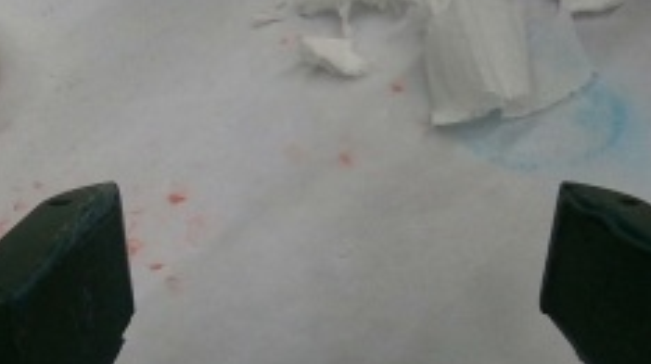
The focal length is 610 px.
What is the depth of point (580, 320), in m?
0.10
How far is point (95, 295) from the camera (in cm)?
9.3
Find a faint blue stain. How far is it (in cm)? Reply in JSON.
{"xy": [577, 131], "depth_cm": 15.5}
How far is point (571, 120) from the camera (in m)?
0.16
